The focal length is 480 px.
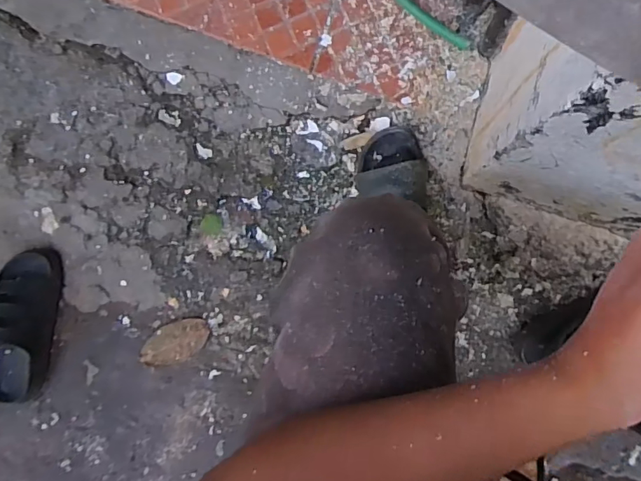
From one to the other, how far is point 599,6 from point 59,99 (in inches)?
35.98

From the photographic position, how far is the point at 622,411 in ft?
0.760

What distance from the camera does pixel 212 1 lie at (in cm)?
79.7

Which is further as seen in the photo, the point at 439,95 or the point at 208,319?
the point at 208,319

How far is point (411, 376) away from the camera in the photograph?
335 millimetres

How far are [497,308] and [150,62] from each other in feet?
2.374

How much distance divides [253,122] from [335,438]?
631 millimetres

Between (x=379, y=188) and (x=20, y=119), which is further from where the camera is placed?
(x=20, y=119)

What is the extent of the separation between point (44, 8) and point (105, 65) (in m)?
0.128

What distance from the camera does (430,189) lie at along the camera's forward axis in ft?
2.620

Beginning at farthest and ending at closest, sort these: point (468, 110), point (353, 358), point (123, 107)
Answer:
point (123, 107), point (468, 110), point (353, 358)

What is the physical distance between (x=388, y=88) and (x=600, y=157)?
1.388ft

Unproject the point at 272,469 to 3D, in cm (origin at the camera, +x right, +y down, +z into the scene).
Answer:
(-2.5, 13.2, 30.7)

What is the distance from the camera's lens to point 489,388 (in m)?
0.266

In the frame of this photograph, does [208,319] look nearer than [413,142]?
No

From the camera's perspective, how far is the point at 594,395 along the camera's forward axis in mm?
236

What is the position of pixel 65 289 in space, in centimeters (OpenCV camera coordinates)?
(-44.5, 7.9, 94.2)

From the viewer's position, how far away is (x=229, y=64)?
81.3cm

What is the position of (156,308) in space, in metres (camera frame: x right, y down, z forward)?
(-0.284, 0.114, 0.926)

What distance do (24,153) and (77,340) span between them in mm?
348

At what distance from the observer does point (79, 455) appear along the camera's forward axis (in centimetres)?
96.1

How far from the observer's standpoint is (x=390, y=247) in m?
0.328

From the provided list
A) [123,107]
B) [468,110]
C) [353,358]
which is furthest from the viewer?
[123,107]
